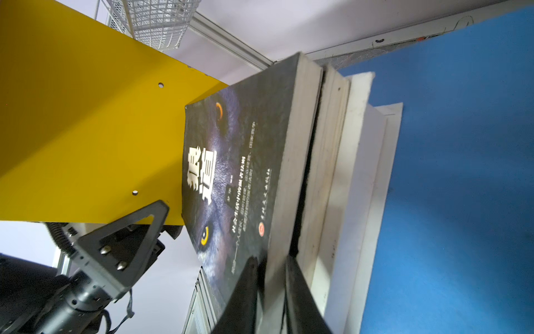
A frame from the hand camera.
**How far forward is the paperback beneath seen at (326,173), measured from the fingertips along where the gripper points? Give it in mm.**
About 23 millimeters, forward only.

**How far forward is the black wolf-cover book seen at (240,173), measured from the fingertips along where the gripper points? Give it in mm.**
About 43 millimeters, forward only.

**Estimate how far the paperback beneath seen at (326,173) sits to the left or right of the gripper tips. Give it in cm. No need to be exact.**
Looks like 3 centimeters right.

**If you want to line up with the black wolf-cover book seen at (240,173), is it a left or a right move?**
Left, judging by the image.

